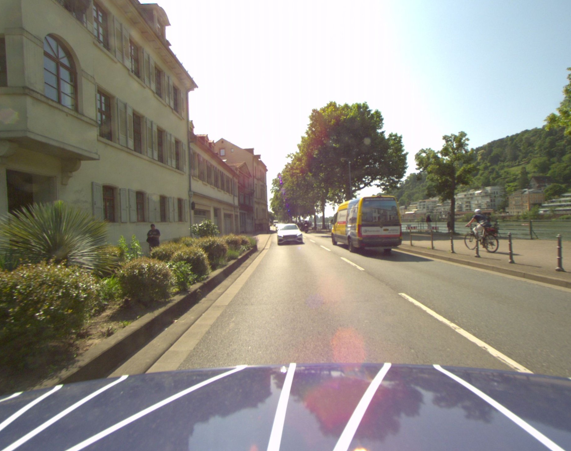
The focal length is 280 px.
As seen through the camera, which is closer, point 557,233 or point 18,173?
point 18,173

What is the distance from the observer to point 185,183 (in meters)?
18.7

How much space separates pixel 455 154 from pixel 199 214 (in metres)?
20.7

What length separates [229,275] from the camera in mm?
8596

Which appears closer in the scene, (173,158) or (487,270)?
(487,270)

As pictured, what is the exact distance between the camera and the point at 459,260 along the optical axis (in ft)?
32.2

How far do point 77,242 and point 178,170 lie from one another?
1531 centimetres

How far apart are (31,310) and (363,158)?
30.1 meters

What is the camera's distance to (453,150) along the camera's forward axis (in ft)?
73.0

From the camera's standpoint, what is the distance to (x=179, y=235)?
17.4 meters

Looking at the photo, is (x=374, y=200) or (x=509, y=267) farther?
(x=374, y=200)

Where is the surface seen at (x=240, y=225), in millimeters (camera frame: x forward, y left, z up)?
(37886, 5925, -11)

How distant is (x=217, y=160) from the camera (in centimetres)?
2664

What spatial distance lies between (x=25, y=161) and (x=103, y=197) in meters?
3.42

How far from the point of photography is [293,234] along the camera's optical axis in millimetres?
19614

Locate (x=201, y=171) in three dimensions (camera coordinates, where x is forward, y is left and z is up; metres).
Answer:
(21.75, 6.42, 4.16)

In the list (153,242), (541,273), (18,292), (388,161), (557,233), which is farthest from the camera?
(388,161)

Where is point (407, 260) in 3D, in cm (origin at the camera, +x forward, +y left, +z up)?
(1104, -488, -140)

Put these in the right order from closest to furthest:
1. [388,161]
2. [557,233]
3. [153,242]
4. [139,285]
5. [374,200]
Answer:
1. [139,285]
2. [374,200]
3. [153,242]
4. [557,233]
5. [388,161]

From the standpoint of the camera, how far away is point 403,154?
3071 cm

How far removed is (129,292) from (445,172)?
21421 mm

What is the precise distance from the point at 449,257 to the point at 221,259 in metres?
8.47

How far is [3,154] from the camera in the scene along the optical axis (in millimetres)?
6977
